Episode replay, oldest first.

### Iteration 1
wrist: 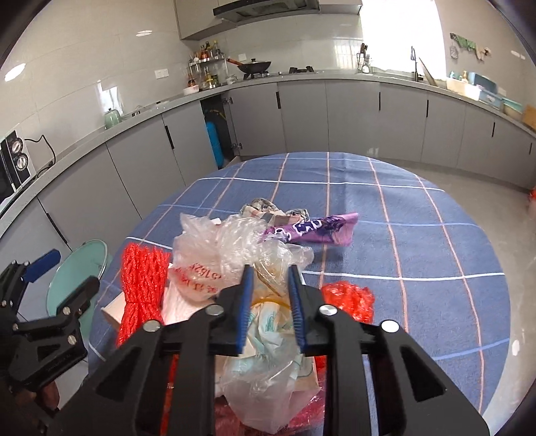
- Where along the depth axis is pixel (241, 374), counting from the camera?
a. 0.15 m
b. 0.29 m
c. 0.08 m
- c
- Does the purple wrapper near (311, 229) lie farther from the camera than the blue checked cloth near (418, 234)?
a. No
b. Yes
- a
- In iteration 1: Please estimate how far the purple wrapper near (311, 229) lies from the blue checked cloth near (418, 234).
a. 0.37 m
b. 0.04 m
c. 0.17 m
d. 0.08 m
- c

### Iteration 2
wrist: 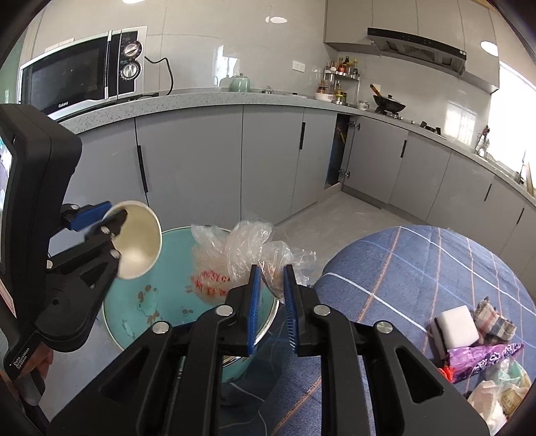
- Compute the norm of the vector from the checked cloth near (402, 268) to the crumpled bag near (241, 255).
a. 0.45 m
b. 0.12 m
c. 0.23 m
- c
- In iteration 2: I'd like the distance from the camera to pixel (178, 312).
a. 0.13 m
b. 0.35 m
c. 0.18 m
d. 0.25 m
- b
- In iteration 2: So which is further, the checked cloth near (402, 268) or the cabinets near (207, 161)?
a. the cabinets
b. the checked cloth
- a
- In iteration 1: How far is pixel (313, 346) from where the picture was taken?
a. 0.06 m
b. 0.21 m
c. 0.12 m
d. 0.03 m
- a
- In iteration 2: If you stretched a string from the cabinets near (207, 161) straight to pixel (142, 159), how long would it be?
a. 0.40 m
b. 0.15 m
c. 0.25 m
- c
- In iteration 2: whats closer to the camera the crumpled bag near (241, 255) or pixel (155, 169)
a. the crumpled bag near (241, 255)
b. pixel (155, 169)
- a
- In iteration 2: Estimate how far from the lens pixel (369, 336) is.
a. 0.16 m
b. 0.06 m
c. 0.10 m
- b
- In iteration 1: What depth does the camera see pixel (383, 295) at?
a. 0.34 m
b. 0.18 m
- b
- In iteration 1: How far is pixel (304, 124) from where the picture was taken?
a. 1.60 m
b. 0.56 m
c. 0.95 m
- a
